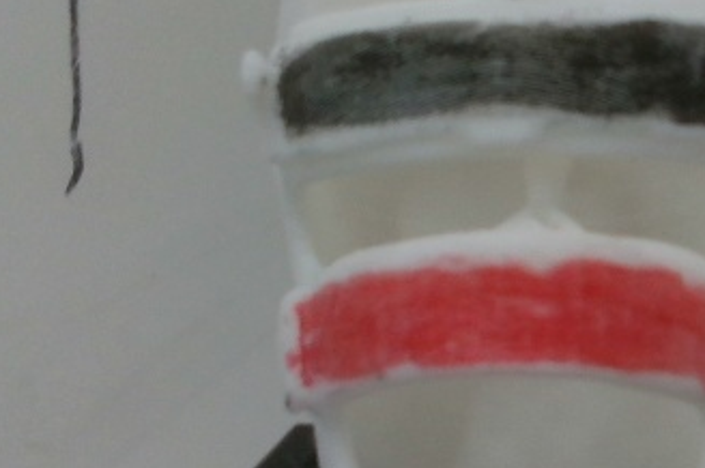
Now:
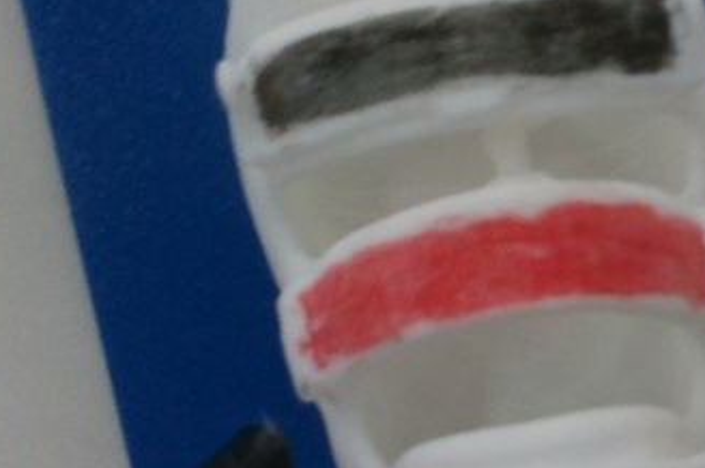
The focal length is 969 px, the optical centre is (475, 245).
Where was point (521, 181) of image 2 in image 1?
moved
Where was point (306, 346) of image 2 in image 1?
moved
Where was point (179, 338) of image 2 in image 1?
hidden
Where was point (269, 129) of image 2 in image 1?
moved
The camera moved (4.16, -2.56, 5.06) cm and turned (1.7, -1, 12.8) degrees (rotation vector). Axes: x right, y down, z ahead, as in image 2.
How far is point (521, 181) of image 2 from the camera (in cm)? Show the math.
In image 1: it moved, so can't triangulate
Depth ≈ 9.0 cm
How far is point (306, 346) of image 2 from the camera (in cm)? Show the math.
In image 1: it moved, so can't triangulate
Depth ≈ 9.1 cm
